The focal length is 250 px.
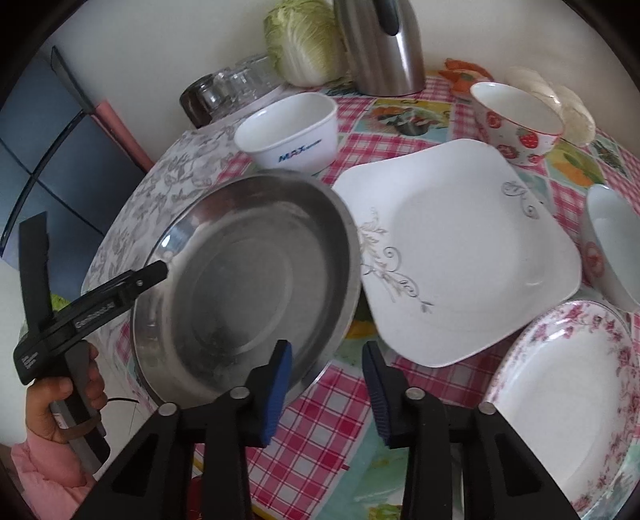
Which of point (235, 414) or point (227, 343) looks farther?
point (227, 343)

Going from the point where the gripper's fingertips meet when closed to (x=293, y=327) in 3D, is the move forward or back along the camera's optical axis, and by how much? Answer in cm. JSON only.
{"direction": "forward", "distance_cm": 4.8}

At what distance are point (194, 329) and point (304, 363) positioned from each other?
0.120 metres

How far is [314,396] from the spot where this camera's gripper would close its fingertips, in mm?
45

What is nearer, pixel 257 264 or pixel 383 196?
pixel 383 196

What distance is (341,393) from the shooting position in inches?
5.80

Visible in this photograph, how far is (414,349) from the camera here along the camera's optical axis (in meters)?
0.123

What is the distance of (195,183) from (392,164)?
29.0 cm

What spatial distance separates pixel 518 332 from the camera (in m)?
0.130

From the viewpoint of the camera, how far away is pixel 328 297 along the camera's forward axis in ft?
0.577

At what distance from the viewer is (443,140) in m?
0.219

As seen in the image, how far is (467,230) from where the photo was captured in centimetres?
16.5

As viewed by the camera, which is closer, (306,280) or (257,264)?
(306,280)

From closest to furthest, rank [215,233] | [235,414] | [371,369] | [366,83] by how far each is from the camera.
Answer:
1. [235,414]
2. [371,369]
3. [215,233]
4. [366,83]

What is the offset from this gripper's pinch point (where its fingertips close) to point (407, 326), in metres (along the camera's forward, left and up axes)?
(0.005, -0.046, 0.011)

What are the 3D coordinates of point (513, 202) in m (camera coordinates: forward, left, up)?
(0.153, -0.159, 0.067)

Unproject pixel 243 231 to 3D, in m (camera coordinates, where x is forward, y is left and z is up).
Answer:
(0.236, 0.082, 0.051)

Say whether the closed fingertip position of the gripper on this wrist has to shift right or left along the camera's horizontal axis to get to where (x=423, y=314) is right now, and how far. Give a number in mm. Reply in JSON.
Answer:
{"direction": "right", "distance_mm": 60}

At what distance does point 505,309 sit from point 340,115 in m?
0.308

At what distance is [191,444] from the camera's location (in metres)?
0.062

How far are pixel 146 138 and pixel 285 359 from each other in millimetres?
1484

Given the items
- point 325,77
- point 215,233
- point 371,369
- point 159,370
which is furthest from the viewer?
point 325,77

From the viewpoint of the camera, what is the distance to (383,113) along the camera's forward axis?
26.6cm

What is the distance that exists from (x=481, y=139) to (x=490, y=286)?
0.586ft

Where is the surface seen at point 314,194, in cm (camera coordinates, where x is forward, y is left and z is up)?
(19.4, 0.9, 7.2)

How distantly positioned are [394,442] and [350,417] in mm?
85

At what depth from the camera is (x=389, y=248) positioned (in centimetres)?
17.6
